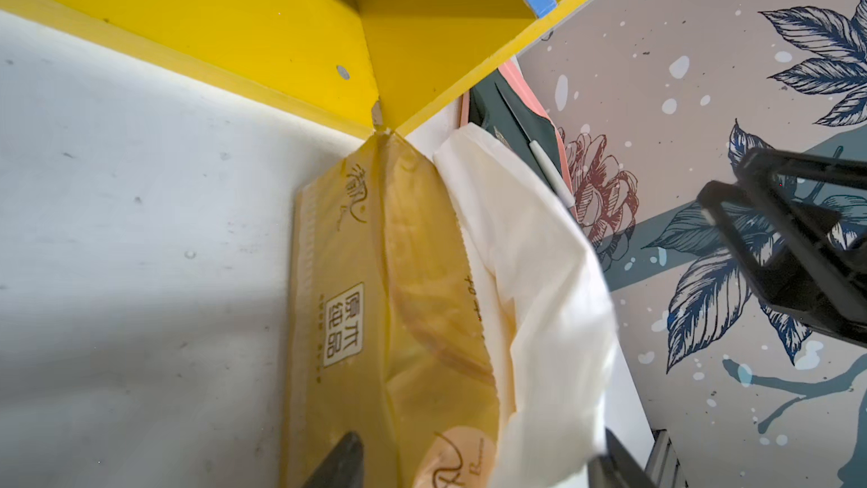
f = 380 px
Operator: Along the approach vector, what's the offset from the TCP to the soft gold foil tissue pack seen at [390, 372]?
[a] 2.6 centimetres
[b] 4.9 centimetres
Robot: a
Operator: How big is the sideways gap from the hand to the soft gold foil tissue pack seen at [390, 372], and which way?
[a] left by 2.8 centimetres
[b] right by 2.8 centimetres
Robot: a
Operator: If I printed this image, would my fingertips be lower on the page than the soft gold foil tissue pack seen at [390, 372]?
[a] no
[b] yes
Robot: b
